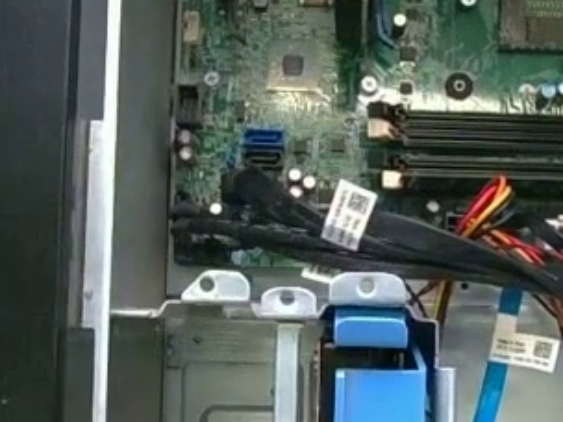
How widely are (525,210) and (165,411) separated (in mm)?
176

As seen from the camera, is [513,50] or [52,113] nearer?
[52,113]

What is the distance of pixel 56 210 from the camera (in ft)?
0.514

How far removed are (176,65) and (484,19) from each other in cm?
13.3

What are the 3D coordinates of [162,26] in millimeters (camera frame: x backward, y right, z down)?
(-302, -46, -71)

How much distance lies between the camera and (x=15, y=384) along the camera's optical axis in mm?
152

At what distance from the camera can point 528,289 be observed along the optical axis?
0.243m

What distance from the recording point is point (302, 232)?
0.828 ft

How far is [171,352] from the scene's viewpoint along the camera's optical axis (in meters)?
0.323

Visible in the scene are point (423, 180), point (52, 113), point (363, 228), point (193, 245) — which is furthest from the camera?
point (193, 245)

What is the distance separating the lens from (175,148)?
1.036ft

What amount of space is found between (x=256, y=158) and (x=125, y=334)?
0.094 meters

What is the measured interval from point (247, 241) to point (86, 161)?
10.9 cm

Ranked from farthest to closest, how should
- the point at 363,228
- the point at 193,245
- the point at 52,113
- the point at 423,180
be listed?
the point at 193,245 > the point at 423,180 > the point at 363,228 > the point at 52,113

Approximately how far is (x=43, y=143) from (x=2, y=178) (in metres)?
0.011

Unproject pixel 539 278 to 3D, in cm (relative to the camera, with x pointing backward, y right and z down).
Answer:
(-24.0, 8.7, 2.3)

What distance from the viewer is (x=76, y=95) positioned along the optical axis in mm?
164

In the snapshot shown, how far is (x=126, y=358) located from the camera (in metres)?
0.263

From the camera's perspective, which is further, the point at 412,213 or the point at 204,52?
the point at 204,52

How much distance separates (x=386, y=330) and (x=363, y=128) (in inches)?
6.49

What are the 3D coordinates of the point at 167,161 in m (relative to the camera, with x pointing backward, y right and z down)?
(-0.312, -0.046, -0.019)

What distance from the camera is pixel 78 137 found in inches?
6.41

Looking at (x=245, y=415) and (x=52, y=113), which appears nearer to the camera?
(x=52, y=113)
